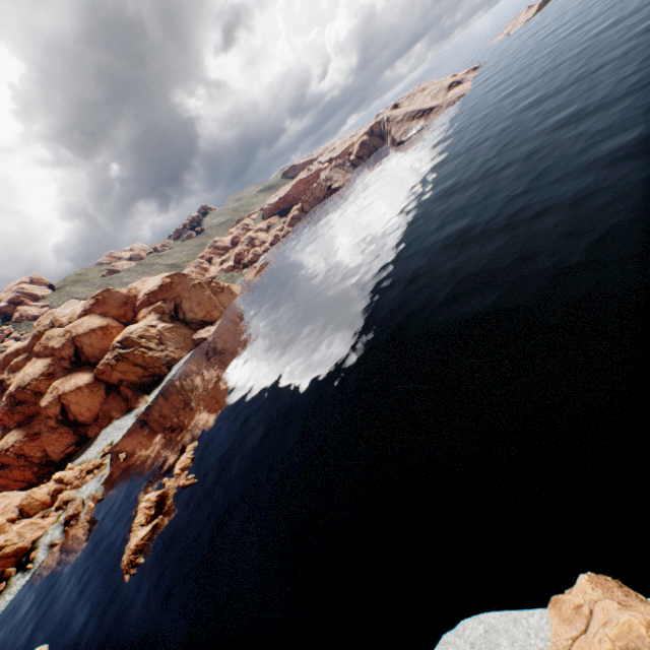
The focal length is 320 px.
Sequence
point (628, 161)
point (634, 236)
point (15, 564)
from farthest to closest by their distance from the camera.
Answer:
point (15, 564) → point (628, 161) → point (634, 236)

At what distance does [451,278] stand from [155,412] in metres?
70.0

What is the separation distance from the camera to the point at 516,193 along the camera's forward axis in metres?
45.0

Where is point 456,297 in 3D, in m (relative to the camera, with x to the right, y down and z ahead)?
(14.95, -3.17, 36.94)

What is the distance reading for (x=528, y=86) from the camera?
75875mm

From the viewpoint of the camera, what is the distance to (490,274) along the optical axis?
3606cm

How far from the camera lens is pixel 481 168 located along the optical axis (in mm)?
58750

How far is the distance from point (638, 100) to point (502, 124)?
29.2m

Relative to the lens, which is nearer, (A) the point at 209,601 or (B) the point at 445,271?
(A) the point at 209,601

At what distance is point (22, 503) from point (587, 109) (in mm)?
118853

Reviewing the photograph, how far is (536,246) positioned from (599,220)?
5426 millimetres

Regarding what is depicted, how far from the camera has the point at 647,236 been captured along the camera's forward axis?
1065 inches

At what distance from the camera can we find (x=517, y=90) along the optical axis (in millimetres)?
79000

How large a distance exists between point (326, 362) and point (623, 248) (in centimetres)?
3234

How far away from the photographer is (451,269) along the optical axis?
136 feet

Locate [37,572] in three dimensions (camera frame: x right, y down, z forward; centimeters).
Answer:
(-4762, 4090, 5375)

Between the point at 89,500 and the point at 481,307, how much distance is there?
76.0 metres

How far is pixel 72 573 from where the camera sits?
46281 millimetres

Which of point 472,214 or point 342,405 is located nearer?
point 342,405

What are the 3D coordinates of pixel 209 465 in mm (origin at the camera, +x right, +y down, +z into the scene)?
(-15628, 19071, 44062)

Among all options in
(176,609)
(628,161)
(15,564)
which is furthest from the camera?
(15,564)

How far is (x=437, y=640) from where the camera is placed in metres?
17.3

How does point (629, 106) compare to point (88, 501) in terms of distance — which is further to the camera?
point (88, 501)
